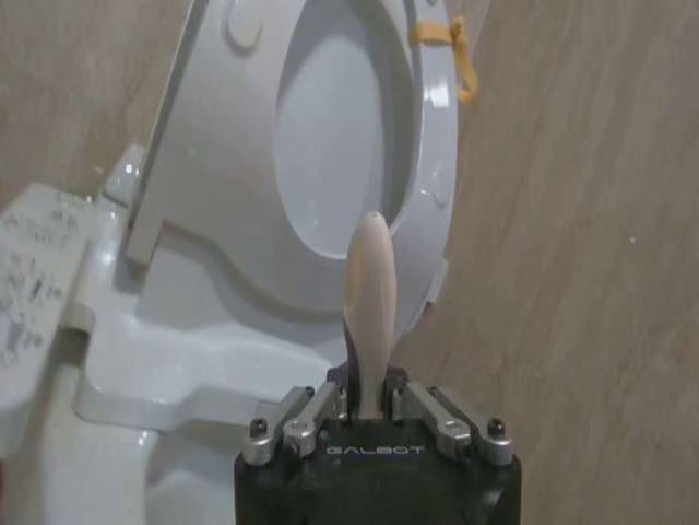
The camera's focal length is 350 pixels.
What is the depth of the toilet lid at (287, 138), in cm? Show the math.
True span ≈ 37.4 cm
Edges: (161, 108), (452, 178)
Span in pixels = √((452 - 161)² + (178 - 108)²) = 299 px
Depth = focal length · true span / span in pixels = 350 · 37.4 / 299 = 43.8 cm
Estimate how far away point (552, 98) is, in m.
0.788
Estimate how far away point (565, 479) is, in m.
0.594
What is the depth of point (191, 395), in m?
0.370
